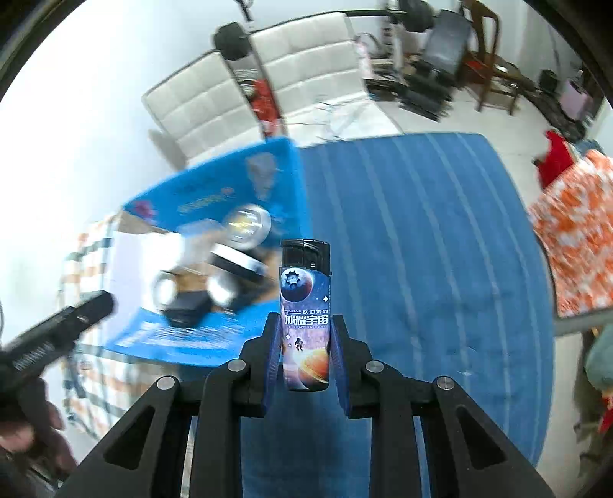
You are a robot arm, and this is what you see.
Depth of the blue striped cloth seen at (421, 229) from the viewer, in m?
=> approximately 0.315 m
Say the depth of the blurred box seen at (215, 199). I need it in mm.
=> approximately 351 mm
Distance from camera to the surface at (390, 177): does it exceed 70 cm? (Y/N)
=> N
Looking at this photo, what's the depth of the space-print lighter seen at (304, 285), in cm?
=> approximately 11.4 cm
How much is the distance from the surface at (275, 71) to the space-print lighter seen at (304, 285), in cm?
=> approximately 99.6 cm
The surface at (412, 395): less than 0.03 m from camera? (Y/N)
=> N
